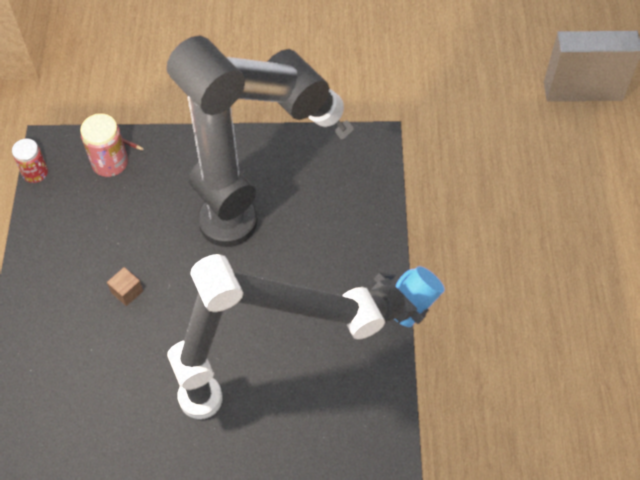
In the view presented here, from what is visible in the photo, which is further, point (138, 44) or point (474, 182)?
point (138, 44)

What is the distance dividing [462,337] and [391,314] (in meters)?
1.291

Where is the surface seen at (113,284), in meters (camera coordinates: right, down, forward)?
(-0.459, 0.099, 2.214)

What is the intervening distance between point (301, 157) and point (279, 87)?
1.432ft

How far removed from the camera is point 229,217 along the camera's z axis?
222.2cm

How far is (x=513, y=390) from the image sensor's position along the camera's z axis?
3122mm

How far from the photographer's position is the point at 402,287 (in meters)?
2.140

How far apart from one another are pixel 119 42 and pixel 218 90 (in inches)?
85.00

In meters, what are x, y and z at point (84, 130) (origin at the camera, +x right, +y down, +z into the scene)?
(-0.549, -0.255, 2.321)

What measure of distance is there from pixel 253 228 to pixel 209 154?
12.27 inches

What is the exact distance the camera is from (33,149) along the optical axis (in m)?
2.345

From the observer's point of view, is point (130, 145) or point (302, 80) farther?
point (130, 145)

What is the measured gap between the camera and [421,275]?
2121mm

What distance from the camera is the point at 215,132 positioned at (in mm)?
1993

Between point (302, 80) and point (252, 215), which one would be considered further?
point (252, 215)

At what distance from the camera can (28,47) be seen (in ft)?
11.990

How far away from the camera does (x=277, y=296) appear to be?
179.3 cm
